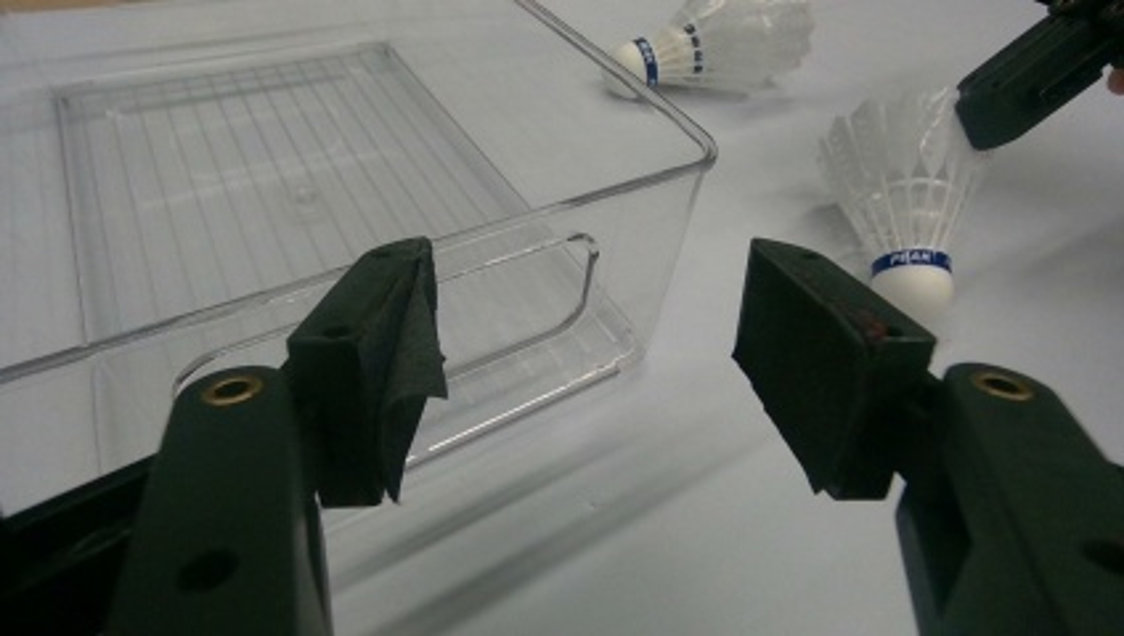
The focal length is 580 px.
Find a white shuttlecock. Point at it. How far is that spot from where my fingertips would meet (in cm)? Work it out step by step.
Where the fingertips would meet: at (588, 293), depth ≈ 10.8 cm
White shuttlecock: at (732, 43), depth ≈ 29.4 cm
Ahead = object depth - fingertip depth = 29.4 - 10.8 = 18.6 cm
Right of the fingertips ≈ 8.3 cm
Down from the fingertips ≈ -13.7 cm
Straight-line distance = √(ahead² + right² + down²) = √(18.6² + 8.3² + (-13.7)²) = 24.5 cm
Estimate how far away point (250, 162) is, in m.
0.243
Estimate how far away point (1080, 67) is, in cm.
18.8
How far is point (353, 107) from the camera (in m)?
0.280
